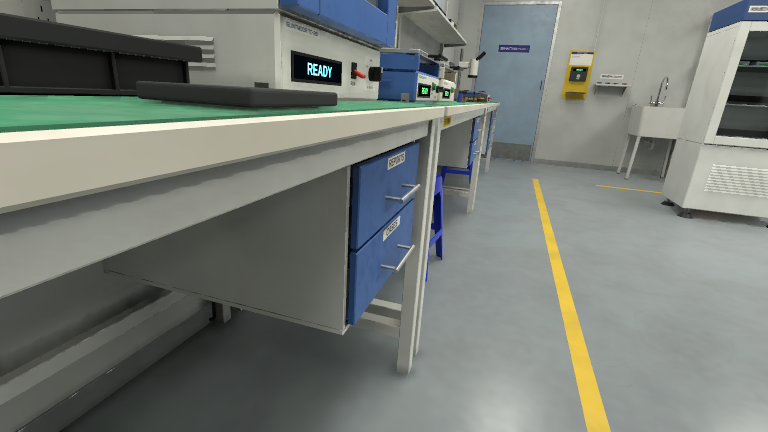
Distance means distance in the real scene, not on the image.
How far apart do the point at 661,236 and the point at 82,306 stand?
123.39 inches

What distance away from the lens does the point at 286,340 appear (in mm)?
1295

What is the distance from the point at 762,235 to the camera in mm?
2773

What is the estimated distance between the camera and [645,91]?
4.809m

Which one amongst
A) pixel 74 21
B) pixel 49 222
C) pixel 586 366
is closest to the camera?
pixel 49 222

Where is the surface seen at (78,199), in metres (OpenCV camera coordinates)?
(-0.150, -0.008, 0.187)

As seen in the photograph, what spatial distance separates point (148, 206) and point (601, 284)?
6.712ft

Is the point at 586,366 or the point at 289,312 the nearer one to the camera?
the point at 289,312

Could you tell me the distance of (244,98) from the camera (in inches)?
11.78

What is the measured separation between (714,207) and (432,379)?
10.346 feet

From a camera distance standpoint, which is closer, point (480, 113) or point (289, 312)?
point (289, 312)

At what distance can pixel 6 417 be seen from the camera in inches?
31.94

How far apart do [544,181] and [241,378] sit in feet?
12.765

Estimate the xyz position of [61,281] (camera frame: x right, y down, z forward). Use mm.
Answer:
(-742, 151, 875)

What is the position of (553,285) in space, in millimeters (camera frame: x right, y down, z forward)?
(806, 331, 1808)

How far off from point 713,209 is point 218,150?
153.76 inches

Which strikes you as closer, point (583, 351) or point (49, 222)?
point (49, 222)

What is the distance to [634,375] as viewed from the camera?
1.231 m

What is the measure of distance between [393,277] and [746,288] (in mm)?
1776

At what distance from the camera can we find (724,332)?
150.6 cm

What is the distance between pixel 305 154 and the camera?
390mm

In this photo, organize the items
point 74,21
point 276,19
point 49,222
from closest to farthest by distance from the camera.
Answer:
point 49,222 < point 276,19 < point 74,21

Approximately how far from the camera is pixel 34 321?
834mm
